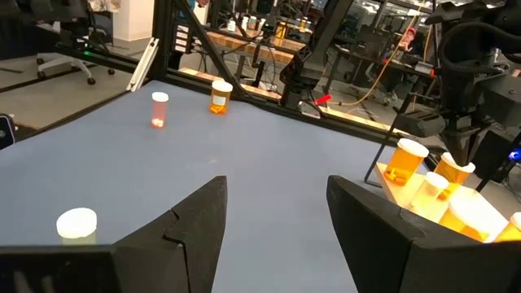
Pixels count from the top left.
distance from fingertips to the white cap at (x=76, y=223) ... 186 mm
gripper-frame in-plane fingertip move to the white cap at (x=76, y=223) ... left by 153 mm, down by 75 mm
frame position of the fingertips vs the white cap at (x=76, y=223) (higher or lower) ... higher
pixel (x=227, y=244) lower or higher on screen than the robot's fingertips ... lower
